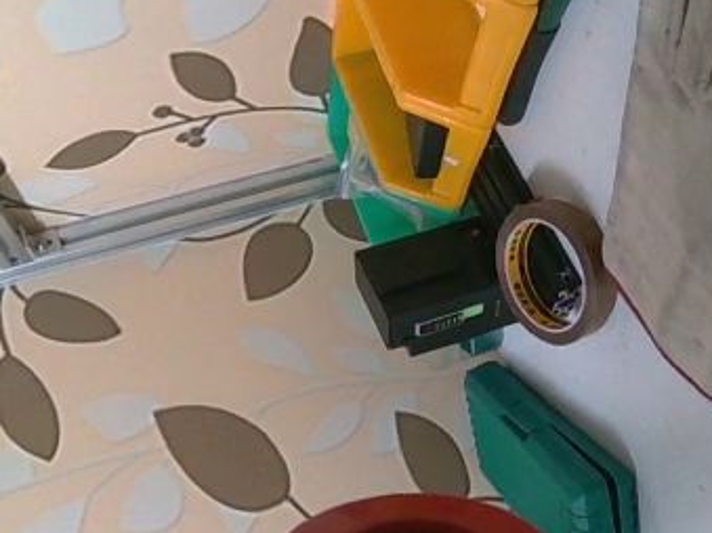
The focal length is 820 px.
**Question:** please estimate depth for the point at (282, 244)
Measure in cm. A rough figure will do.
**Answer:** 88 cm.

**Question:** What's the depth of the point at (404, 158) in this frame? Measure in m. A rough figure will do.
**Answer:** 0.68 m.

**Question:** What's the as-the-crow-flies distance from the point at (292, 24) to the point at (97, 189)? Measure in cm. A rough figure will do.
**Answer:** 26 cm.

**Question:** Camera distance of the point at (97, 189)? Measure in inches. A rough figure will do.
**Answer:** 32 in.

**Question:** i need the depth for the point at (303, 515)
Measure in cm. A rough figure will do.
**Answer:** 77 cm.

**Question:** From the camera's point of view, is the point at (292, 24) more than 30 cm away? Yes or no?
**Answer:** Yes.

